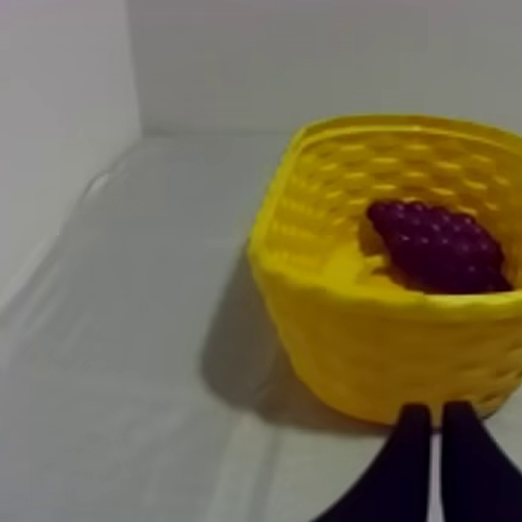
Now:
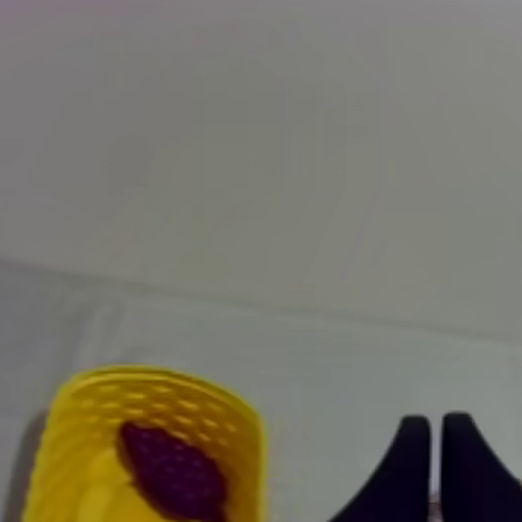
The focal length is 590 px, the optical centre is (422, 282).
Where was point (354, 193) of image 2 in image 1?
out of view
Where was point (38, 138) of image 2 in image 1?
out of view
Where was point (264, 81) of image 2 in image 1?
out of view
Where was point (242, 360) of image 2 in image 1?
hidden
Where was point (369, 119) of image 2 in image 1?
out of view
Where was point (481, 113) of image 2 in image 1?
out of view
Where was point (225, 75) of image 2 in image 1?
out of view
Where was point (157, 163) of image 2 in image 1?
out of view
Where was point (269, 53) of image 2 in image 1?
out of view
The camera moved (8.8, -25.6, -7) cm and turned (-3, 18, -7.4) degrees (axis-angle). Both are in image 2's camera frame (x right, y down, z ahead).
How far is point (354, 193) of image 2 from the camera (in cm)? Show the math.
In image 1: out of view, so can't triangulate
Estimated depth ~ 63.6 cm
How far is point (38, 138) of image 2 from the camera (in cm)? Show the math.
In image 1: out of view, so can't triangulate
Estimated depth ~ 52.9 cm
